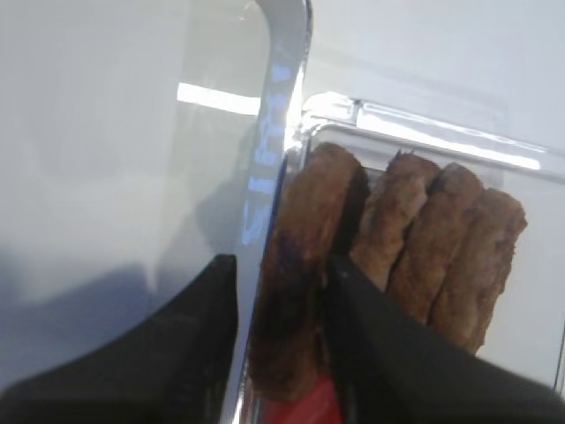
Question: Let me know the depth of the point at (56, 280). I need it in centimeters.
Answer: About 17.0 centimeters

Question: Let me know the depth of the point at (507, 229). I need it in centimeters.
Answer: About 15.1 centimeters

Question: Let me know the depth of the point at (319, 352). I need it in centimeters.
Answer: About 12.8 centimeters

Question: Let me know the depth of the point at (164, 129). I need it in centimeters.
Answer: About 17.9 centimeters

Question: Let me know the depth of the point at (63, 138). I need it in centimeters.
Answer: About 16.9 centimeters

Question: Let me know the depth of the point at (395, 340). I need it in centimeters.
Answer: About 7.4 centimeters

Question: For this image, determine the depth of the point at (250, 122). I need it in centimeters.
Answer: About 18.9 centimeters

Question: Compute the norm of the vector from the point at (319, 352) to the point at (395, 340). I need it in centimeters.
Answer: About 5.9 centimeters

